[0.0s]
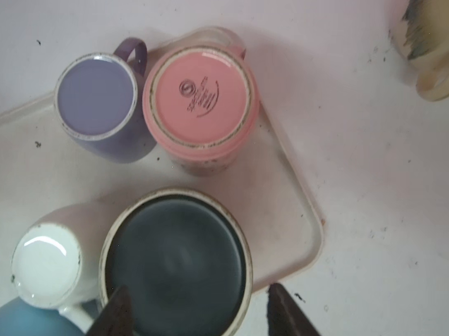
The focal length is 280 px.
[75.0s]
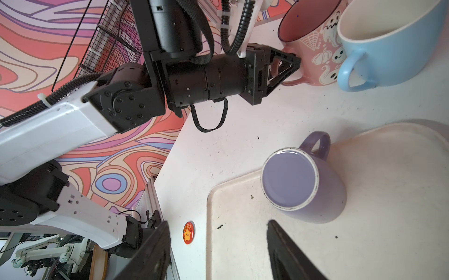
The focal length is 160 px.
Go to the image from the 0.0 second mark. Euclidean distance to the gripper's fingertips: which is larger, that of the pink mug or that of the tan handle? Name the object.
tan handle
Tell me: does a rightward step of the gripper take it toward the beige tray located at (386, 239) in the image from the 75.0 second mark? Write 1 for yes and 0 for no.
1
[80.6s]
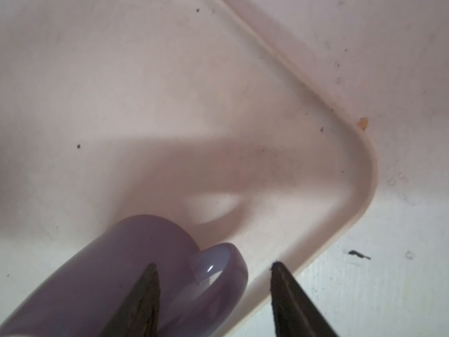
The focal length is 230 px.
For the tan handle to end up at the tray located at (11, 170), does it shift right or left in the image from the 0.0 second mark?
left
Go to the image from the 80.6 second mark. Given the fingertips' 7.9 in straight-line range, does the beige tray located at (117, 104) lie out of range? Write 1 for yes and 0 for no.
0
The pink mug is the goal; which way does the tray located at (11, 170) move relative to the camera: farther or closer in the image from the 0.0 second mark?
closer
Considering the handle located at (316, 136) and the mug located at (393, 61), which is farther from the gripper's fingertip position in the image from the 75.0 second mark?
mug
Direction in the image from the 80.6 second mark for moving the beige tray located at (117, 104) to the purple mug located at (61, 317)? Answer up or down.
down
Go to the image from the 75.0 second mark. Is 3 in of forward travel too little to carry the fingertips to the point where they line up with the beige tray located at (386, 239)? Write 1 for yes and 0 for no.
0
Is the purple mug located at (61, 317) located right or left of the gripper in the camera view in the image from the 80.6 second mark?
left
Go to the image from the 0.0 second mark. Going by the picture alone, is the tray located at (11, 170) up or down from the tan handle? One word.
down
